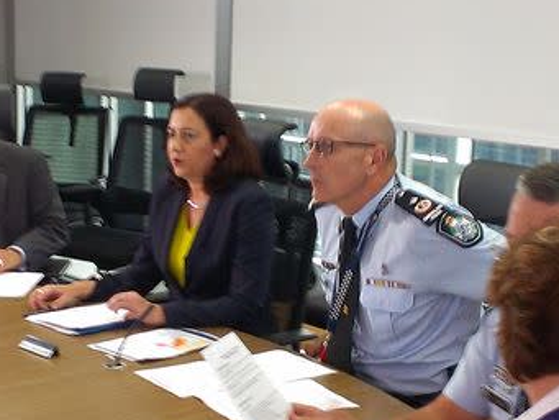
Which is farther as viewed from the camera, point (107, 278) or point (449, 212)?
point (107, 278)

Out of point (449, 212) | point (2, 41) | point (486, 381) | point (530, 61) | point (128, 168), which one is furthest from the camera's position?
point (2, 41)

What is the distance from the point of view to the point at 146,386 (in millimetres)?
2274

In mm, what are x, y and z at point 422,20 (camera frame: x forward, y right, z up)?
(4428, 583, 783)

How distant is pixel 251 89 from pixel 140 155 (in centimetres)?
81

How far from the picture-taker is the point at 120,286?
3.23m

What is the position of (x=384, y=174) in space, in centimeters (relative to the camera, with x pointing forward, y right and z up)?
(278, 27, 9)

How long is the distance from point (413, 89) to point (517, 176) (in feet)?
4.50

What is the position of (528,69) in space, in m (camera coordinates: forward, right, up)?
(4.09, 0.94, 0.53)

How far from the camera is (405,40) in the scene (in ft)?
14.8

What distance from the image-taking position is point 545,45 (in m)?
4.04

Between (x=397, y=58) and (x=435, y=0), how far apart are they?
0.29m

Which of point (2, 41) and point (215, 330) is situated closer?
point (215, 330)

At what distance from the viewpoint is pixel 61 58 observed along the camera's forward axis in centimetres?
642

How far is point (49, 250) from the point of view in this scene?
3611 millimetres

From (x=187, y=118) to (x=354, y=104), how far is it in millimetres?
584

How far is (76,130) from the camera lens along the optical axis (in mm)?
5884

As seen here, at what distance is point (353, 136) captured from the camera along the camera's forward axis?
2733mm

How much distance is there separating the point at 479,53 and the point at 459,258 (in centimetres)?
180

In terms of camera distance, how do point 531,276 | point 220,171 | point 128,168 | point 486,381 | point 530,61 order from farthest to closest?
point 128,168
point 530,61
point 220,171
point 486,381
point 531,276

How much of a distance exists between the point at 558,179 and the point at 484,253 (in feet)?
1.71

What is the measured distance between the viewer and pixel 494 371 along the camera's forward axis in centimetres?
204

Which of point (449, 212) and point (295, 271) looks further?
point (295, 271)
